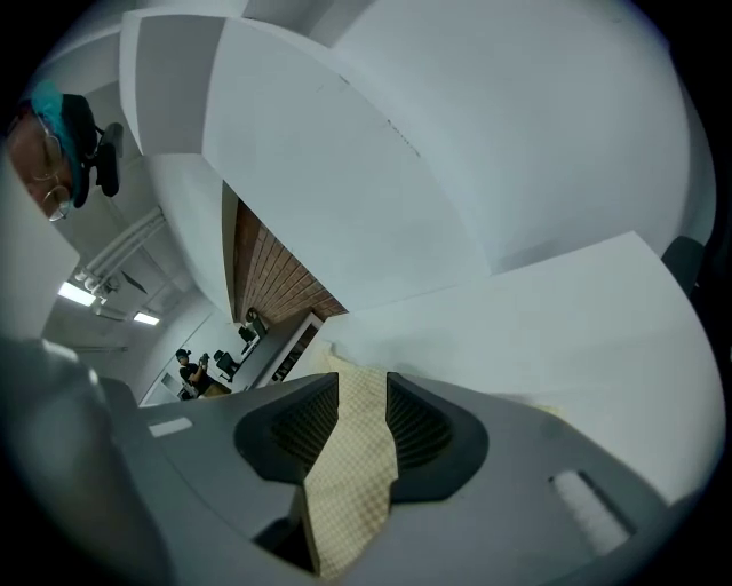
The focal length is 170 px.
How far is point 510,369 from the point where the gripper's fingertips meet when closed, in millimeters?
161

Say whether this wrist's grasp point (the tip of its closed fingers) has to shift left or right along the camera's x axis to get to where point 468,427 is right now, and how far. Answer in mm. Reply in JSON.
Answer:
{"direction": "right", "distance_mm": 44}

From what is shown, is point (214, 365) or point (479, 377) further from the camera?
point (214, 365)

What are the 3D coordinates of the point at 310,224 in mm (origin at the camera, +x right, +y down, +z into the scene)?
(-116, -140, 357)

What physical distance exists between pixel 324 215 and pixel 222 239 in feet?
2.856

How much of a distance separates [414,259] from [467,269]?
0.091 m

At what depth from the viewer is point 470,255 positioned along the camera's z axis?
0.792 feet

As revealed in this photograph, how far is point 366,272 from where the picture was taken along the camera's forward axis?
1.247 ft

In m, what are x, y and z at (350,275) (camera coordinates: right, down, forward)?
(-0.031, -0.032, 0.412)

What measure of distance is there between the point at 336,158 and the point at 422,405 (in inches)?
12.11

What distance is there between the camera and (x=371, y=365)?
0.296m

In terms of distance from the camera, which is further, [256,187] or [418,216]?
[256,187]

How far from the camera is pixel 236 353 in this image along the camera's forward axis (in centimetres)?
371.5

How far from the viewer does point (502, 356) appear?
0.494ft

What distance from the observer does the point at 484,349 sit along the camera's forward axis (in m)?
0.173

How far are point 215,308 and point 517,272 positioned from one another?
5.414 m

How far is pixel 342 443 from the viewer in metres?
0.193

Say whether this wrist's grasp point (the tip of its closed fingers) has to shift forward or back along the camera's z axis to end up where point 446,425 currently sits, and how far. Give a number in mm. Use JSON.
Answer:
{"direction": "back", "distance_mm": 55}

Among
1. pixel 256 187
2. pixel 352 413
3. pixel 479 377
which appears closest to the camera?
pixel 479 377

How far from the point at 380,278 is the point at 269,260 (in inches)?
34.33

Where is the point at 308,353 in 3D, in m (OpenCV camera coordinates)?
(-0.182, 0.213, 0.536)

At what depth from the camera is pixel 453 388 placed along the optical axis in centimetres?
7.6

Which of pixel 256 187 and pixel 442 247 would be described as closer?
pixel 442 247

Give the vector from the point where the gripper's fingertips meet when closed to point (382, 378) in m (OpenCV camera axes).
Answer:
(0.037, 0.086, 0.143)

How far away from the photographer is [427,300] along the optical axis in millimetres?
329

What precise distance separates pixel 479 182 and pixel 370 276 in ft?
0.887

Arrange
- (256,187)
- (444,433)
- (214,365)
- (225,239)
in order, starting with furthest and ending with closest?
(214,365)
(225,239)
(256,187)
(444,433)
